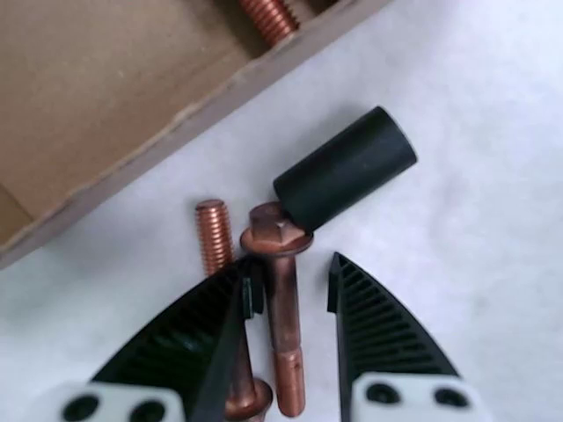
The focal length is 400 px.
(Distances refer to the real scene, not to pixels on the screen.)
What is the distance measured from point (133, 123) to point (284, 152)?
46 millimetres

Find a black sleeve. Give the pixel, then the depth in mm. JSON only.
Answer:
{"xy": [344, 178], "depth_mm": 103}

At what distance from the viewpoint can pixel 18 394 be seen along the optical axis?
148mm

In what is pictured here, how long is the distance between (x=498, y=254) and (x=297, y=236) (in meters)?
0.06

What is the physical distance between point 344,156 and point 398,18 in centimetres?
4.1

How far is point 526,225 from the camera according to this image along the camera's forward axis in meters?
0.12

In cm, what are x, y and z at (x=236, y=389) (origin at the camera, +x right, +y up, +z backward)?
(-1.5, -6.0, -13.3)

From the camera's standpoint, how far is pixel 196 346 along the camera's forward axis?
92 millimetres

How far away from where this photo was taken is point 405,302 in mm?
131

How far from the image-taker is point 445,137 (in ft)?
0.38

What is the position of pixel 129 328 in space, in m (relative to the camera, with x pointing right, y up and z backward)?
(-0.053, -0.041, -0.138)

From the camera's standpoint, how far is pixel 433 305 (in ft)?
0.43

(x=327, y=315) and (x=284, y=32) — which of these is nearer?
(x=284, y=32)

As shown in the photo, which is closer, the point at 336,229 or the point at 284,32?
the point at 284,32

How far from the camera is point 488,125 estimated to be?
113 mm

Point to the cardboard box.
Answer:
[175,132]

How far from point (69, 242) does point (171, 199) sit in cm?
3.8

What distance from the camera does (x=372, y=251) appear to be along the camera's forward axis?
126mm
